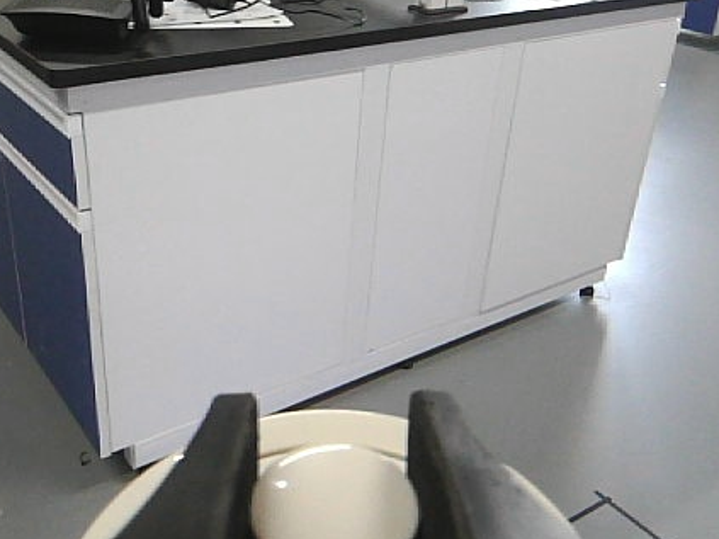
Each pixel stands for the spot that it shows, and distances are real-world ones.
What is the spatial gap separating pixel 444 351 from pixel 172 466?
6.126 ft

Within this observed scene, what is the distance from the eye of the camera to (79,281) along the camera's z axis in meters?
1.338

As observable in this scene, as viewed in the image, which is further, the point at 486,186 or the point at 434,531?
the point at 486,186

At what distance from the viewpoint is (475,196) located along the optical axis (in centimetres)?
175.7

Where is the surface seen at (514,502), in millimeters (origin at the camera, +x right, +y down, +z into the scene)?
(16, 25, 91)

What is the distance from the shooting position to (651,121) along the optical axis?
2022 millimetres

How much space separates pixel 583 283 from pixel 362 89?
98.1 cm

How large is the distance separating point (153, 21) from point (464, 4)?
60.3 centimetres

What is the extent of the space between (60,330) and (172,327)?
0.234 metres

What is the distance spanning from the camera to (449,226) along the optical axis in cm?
175.4

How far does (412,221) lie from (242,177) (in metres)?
0.425

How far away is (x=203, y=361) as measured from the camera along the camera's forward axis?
1514mm

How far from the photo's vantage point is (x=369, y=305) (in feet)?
5.622

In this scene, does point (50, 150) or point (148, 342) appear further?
point (148, 342)

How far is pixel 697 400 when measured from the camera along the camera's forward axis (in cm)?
184.6

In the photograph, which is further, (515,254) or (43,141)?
(515,254)

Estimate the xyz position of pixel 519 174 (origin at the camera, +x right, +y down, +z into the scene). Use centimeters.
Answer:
(34.2, -20.5, 180.9)

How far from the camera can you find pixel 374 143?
4.992 ft

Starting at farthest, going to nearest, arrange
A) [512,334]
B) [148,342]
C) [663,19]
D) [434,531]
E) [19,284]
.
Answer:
[512,334], [663,19], [19,284], [148,342], [434,531]

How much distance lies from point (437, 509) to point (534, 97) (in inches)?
67.38

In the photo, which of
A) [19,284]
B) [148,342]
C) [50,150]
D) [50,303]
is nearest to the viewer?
[50,150]

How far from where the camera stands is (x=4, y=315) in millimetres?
1973

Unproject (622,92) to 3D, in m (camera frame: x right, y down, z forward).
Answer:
(0.588, -0.397, 1.900)
